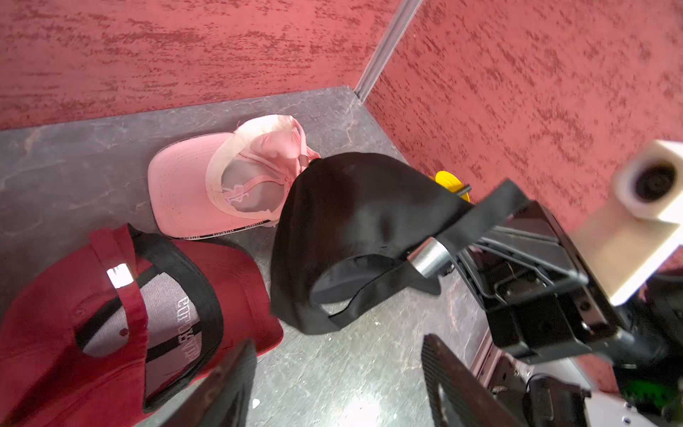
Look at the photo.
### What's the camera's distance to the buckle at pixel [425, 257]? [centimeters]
That's 14.6 centimeters.

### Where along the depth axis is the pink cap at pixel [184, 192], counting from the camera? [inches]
I'd say 14.8 inches.

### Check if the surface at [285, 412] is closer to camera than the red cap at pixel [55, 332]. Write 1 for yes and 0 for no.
0

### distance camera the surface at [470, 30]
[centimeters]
Close to 54.6 centimeters.

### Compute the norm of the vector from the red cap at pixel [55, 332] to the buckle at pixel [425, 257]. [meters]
Around 0.324 meters.

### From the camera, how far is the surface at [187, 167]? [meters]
0.381 meters from the camera.

